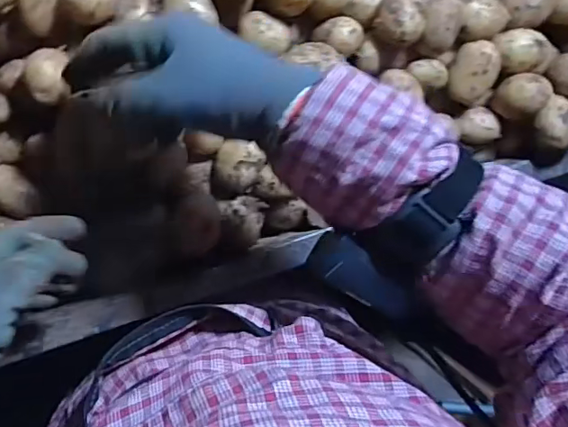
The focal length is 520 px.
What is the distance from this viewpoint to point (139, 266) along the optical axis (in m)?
0.458

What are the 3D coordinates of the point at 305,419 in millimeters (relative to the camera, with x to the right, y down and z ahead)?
(7, 84, 218)

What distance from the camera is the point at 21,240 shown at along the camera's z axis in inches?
12.57

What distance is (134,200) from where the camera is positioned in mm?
435

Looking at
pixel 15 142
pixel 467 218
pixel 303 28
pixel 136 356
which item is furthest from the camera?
pixel 303 28

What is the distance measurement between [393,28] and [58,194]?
1.021 ft

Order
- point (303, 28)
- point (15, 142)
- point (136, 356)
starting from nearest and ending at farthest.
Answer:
point (136, 356) < point (15, 142) < point (303, 28)

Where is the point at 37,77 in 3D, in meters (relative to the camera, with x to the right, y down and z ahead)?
(-0.195, -0.108, 0.383)

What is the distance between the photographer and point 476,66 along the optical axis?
489 millimetres

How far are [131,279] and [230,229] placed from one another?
10.2 cm

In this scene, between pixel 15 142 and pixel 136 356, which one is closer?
pixel 136 356

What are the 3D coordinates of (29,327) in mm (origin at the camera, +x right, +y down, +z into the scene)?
(-225, 100, 428)

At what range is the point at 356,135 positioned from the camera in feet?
0.985

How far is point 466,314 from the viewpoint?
0.329 m

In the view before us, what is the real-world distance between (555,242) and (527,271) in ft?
0.066

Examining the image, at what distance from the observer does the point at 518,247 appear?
30.3 centimetres

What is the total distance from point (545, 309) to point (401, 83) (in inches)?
9.19

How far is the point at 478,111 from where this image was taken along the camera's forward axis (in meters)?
0.514

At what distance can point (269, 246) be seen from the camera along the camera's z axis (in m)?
0.487

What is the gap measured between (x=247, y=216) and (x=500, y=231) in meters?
0.223

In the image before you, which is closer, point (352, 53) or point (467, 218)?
point (467, 218)

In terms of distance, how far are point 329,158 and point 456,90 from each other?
0.246 meters
